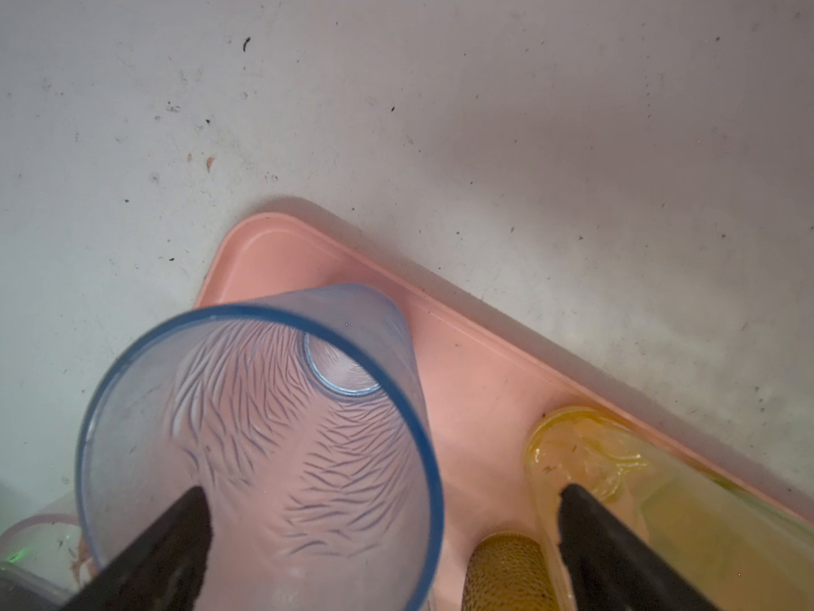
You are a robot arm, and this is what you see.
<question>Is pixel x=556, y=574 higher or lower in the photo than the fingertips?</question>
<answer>lower</answer>
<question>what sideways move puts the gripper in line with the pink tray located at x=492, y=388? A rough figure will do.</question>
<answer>7 centimetres right</answer>
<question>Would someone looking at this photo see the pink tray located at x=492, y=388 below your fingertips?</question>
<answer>no</answer>
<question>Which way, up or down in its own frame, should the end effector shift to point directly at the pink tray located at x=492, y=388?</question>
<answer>down</answer>
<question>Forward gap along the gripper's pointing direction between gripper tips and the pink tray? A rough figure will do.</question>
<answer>11 centimetres</answer>
